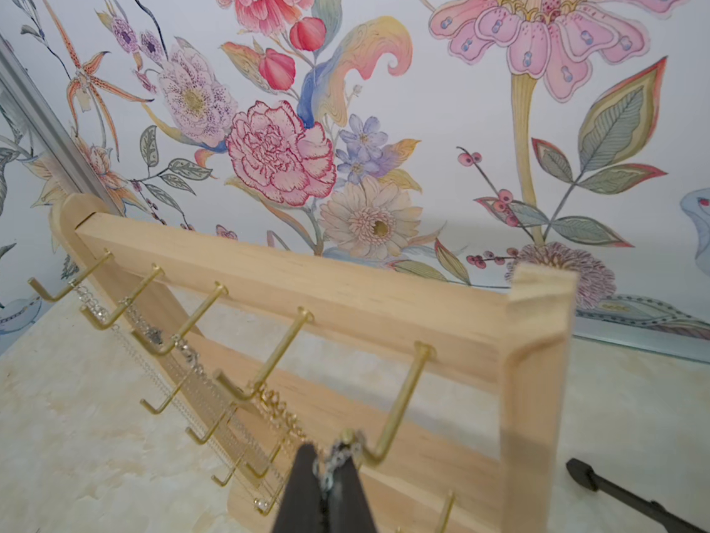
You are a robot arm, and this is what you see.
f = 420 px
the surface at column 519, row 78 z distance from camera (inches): 12
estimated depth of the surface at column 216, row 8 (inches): 15
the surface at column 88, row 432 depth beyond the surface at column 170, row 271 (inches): 12
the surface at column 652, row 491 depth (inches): 12
